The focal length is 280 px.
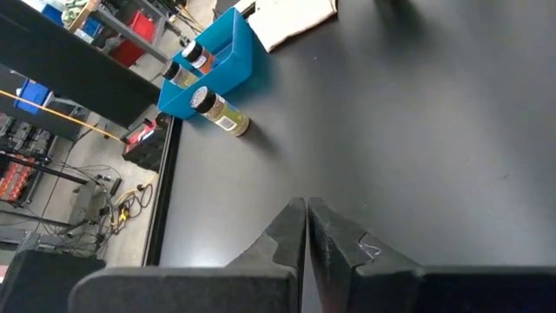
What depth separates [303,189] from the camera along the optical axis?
1.291ft

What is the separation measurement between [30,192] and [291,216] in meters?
5.705

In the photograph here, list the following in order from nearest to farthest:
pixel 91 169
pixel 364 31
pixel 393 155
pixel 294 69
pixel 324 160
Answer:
1. pixel 393 155
2. pixel 324 160
3. pixel 364 31
4. pixel 294 69
5. pixel 91 169

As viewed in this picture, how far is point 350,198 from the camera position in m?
0.343

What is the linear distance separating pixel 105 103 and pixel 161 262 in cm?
306.7

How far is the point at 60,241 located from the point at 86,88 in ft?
4.803

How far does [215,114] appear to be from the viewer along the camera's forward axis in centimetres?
48.5

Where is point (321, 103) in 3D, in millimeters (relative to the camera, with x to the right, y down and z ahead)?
(63, -87, 443)

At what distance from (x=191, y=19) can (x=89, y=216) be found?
2.460m

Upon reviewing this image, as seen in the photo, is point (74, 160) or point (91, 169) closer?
point (91, 169)

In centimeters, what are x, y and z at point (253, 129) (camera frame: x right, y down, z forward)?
(-5.0, -5.5, 52.0)

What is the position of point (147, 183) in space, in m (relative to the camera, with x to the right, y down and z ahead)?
(-1.220, 0.226, 2.566)

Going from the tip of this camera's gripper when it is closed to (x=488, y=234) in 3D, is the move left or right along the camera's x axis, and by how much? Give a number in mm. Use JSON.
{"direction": "right", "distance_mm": 174}

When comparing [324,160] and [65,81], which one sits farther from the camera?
[65,81]

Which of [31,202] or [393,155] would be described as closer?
[393,155]

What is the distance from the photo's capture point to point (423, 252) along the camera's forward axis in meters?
0.272

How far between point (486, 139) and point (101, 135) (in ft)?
15.143

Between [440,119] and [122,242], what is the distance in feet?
8.906

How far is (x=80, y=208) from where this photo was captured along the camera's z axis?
301.2 cm

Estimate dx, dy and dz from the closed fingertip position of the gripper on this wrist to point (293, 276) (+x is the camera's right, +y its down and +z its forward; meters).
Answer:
(-0.008, -0.004, -0.074)

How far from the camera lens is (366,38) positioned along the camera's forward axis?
0.440 m

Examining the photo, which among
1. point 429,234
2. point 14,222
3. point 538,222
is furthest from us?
point 14,222

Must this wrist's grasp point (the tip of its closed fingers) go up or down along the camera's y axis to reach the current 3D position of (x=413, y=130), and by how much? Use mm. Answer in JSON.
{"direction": "up", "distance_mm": 52}

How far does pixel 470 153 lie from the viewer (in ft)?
0.927

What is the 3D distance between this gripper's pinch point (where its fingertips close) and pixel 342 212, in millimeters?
247

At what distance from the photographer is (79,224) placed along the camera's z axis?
2.891 metres

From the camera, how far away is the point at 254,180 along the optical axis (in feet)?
1.523
